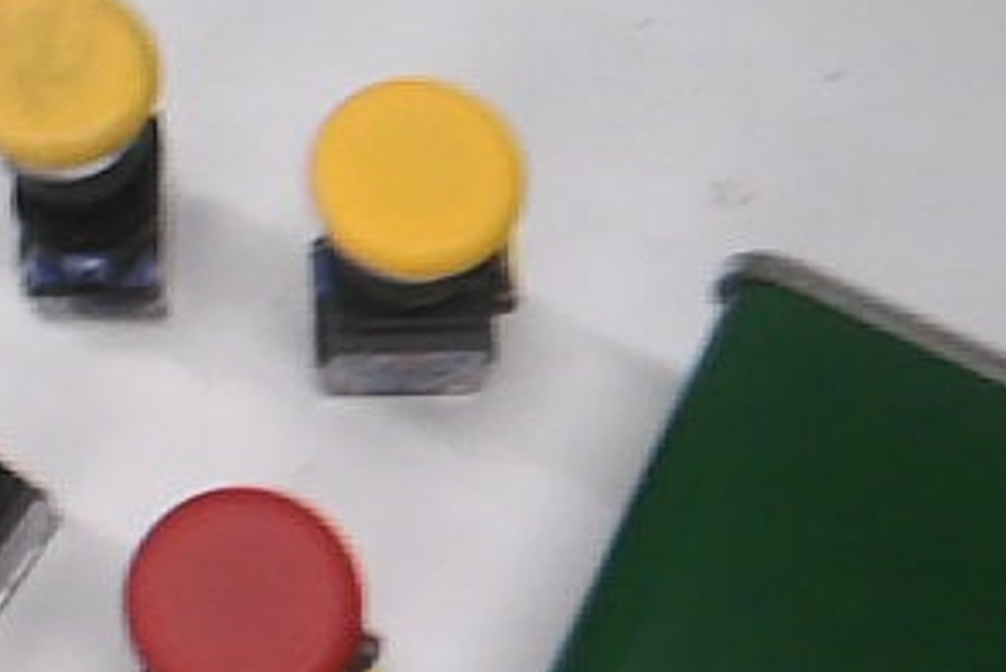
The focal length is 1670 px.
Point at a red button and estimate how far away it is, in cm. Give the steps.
Location: (247, 595)
Opposite edges: (127, 605), (359, 605)
Size in the image = 359 - 127 = 232 px
True size ≈ 3.6 cm
Depth = focal length * true size / size in the image = 1670 * 3.6 / 232 = 25.9 cm
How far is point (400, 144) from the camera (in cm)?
28.9
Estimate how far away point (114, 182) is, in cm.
31.2
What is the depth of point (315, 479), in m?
0.347
